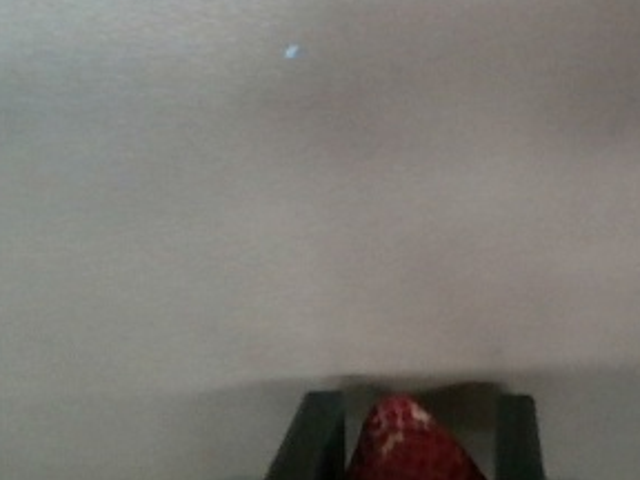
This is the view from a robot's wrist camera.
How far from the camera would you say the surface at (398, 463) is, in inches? 6.0 inches.
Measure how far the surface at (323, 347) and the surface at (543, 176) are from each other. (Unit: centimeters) 5.3 centimeters.
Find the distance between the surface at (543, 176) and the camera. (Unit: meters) 0.151 meters.
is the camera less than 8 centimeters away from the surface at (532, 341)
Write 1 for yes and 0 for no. 0
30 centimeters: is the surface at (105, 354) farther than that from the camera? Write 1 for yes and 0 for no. 0
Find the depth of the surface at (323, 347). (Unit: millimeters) 169 millimeters.
